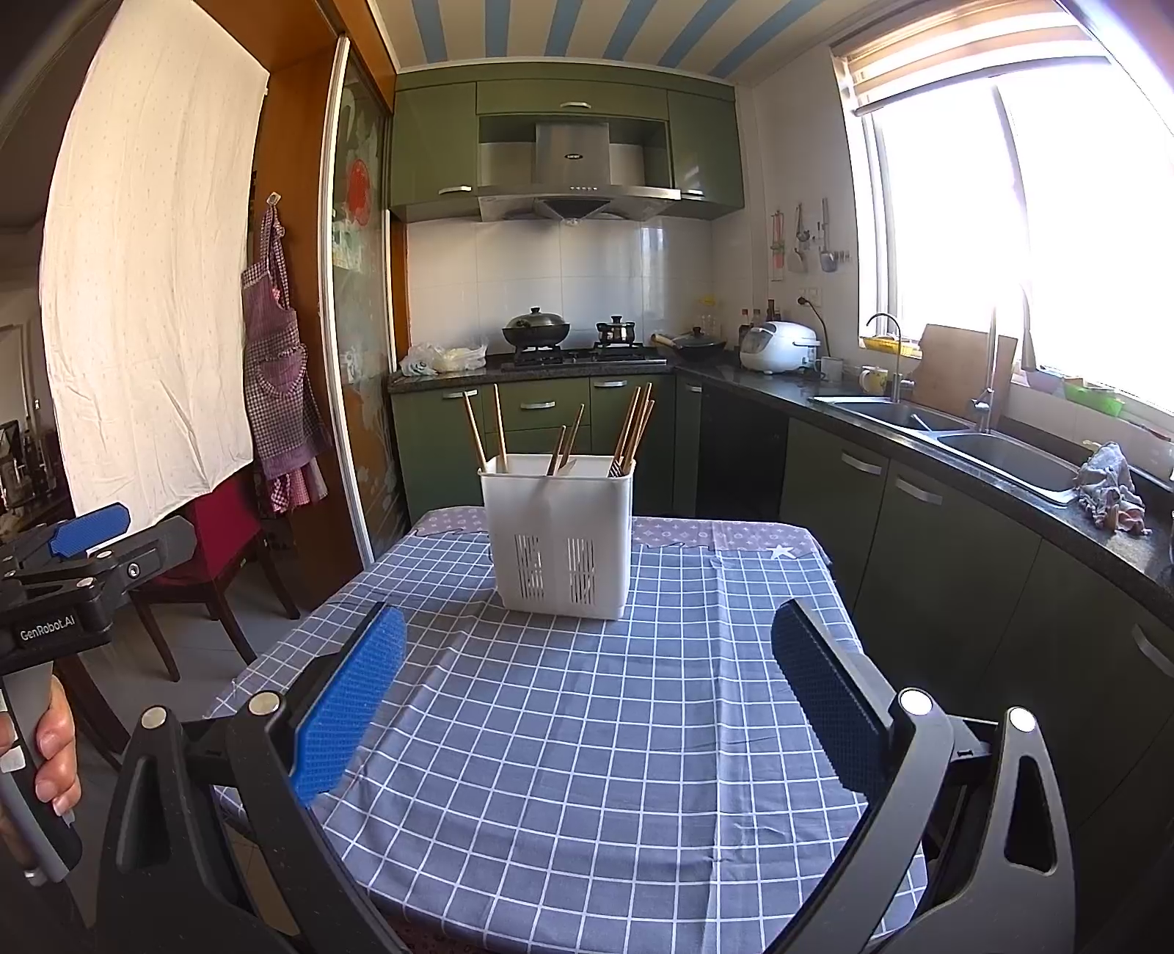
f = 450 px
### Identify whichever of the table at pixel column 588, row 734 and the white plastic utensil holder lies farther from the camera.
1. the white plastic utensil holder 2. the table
1.

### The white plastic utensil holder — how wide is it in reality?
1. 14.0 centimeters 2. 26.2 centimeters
1.

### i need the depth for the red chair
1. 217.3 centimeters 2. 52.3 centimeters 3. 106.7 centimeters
3.

